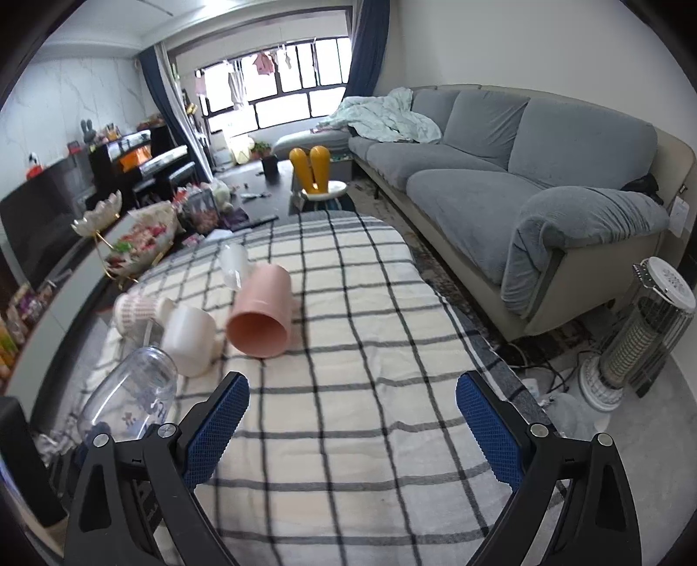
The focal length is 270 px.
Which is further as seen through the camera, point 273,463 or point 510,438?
point 273,463

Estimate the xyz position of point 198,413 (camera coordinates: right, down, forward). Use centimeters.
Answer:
(-5.3, 3.9, 7.5)

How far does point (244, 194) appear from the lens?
3.462ft

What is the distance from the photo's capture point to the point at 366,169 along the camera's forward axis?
1904 mm

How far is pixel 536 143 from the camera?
0.887 metres

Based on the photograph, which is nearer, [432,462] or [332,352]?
[432,462]

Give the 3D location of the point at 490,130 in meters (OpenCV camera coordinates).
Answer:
(0.798, -0.983, 1.177)

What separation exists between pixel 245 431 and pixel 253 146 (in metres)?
4.915

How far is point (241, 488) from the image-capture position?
0.184 meters

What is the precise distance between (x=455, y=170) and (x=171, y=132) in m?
3.405

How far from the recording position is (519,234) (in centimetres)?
44.7

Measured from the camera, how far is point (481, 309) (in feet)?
3.124

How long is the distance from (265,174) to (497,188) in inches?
45.82

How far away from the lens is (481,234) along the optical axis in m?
0.659

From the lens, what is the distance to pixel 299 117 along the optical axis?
3844mm

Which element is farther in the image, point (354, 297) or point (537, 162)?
point (537, 162)

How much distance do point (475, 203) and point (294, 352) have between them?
73.2cm
